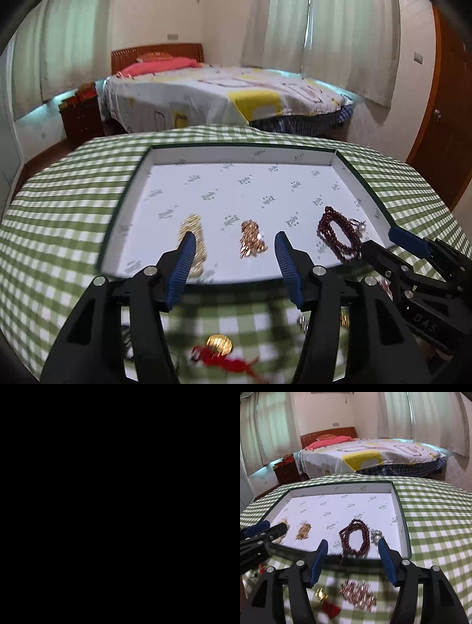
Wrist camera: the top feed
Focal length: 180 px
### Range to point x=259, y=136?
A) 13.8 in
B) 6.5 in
A

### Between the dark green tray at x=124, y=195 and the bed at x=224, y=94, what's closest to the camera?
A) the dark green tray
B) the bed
A

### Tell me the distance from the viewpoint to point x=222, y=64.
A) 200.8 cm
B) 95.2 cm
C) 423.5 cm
A

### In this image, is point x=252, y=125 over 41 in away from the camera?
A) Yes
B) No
B

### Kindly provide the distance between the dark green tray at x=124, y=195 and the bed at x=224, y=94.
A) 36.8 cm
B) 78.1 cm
A

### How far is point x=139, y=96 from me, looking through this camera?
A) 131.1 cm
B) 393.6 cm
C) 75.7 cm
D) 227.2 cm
C

